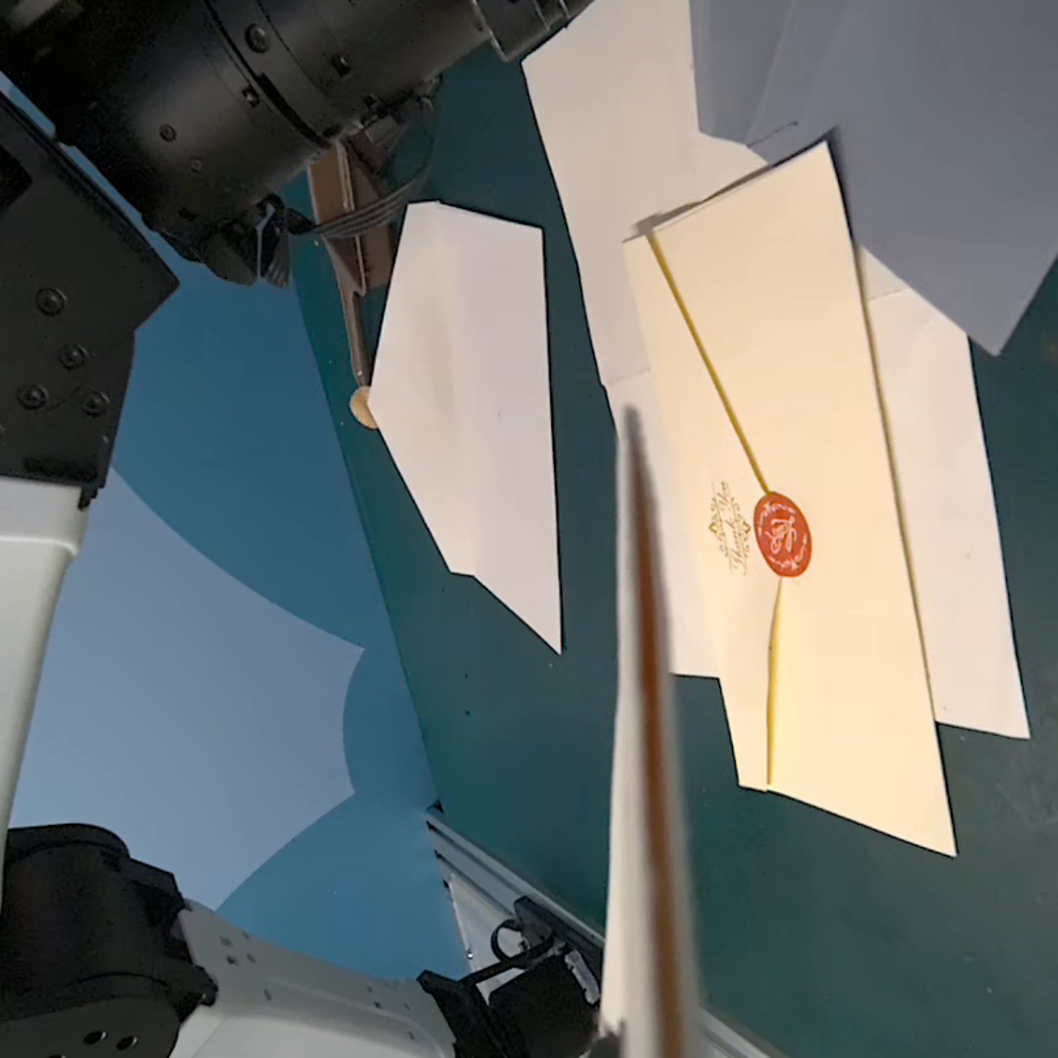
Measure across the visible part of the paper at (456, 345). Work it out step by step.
Physical span ≈ 21.1 cm
Opposite edges: (449, 206), (468, 575)
Span in the image = √((468 - 449)² + (575 - 206)²) = 369 px
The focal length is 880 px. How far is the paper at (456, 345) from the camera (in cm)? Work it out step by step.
Distance from the camera = focal length × physical span / span in the image = 880 × 21.1 / 369 = 50.3 cm
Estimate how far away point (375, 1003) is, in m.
0.500
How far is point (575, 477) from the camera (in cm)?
44.2
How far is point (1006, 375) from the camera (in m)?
0.236
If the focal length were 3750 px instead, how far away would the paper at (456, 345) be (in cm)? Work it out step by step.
Distance from the camera = focal length × physical span / span in the image = 3750 × 21.1 / 369 = 214.4 cm
